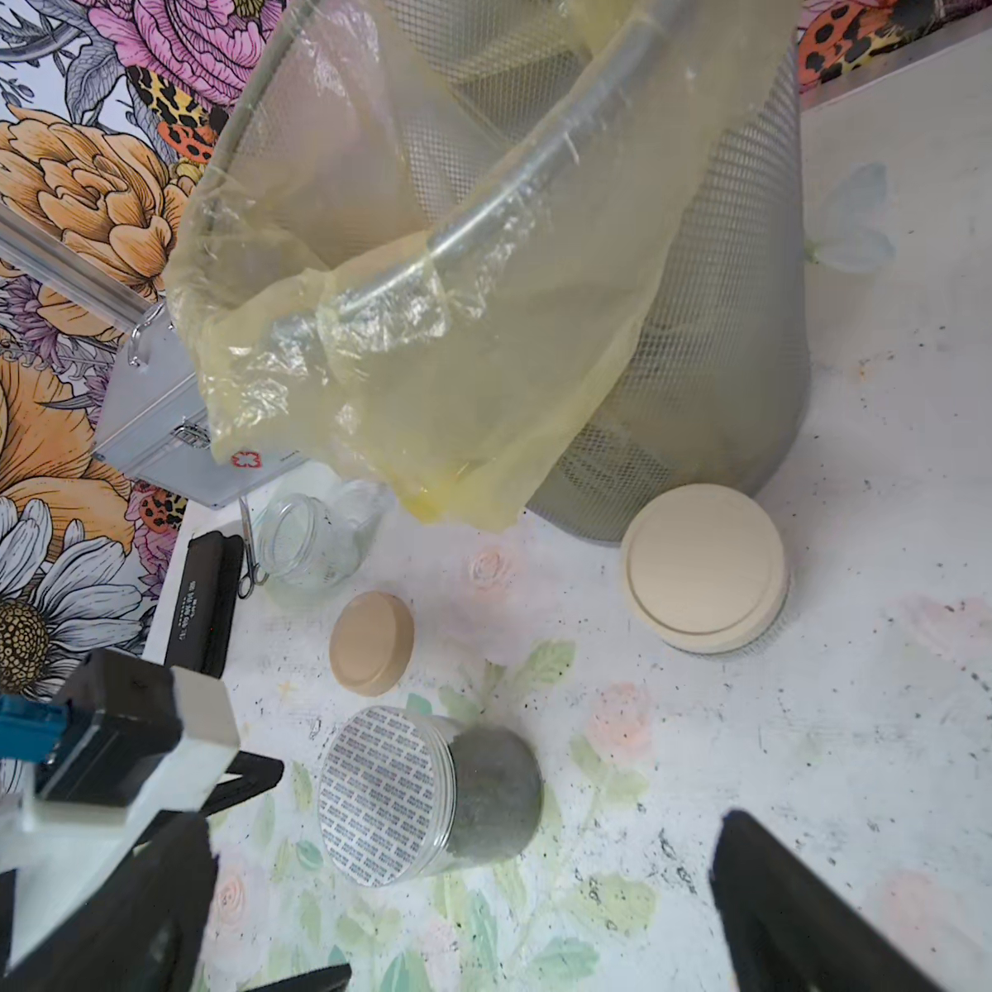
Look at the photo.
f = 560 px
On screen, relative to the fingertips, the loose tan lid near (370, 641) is higher.
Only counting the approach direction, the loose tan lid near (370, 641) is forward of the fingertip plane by 31.7 cm.
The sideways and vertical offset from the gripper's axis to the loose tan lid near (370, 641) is 8.0 cm to the left and 21.1 cm down.
